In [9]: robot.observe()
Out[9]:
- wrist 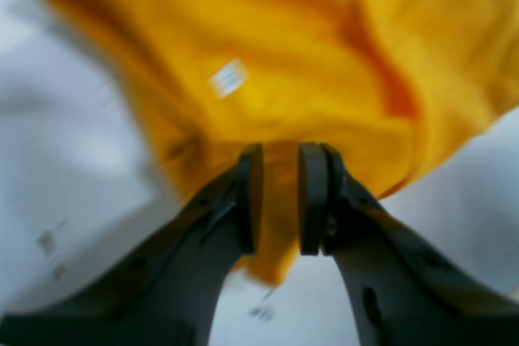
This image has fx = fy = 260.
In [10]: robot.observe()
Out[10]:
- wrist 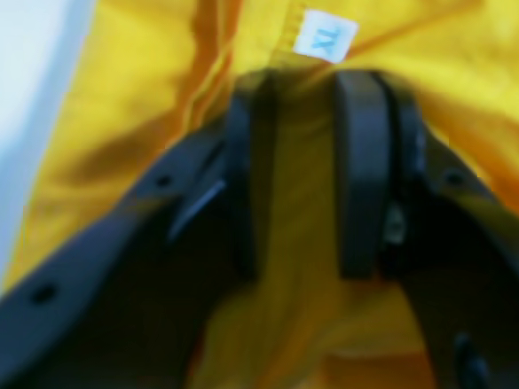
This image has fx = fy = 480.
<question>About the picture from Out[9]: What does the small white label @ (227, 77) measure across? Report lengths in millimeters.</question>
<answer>14 millimeters</answer>
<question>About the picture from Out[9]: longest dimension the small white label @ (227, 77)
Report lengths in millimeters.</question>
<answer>20 millimeters</answer>
